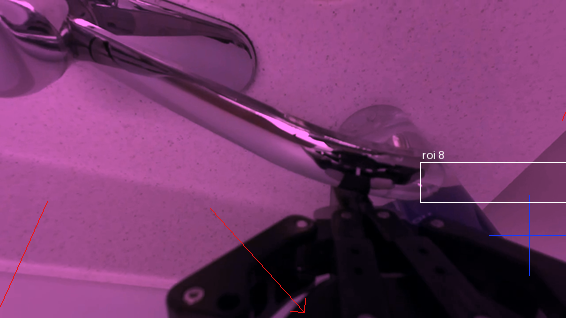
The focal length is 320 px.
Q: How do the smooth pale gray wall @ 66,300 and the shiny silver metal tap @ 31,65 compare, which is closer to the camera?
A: The shiny silver metal tap.
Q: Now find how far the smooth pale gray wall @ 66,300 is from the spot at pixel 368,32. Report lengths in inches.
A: Around 11.5 inches.
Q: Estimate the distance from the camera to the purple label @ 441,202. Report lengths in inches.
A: Around 8.4 inches.
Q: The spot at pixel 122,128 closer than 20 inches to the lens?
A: Yes.
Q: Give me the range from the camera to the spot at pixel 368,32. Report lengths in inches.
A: Around 9.6 inches.
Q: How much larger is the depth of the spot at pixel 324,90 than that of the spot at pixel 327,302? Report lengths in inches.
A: Around 7.2 inches.
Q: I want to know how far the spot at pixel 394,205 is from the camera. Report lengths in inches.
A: Around 8.7 inches.
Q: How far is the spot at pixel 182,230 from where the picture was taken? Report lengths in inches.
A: Around 11.3 inches.
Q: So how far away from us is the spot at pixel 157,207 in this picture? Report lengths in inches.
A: Around 11.7 inches.
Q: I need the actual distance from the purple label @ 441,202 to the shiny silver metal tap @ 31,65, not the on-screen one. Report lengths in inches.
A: Around 9.3 inches.
